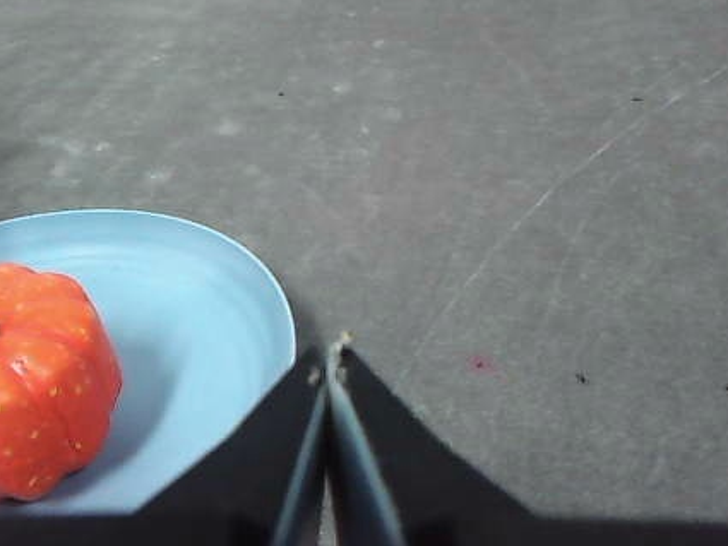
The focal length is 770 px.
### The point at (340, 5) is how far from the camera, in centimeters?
Its depth is about 62.3 centimeters.

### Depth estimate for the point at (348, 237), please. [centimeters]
That's 36.4 centimeters.

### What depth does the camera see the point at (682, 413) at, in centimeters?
Around 27.7 centimeters.

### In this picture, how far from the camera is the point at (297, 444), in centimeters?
Roughly 9.5 centimeters from the viewpoint.

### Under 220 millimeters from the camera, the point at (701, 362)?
No

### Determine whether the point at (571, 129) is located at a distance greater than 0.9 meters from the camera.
No

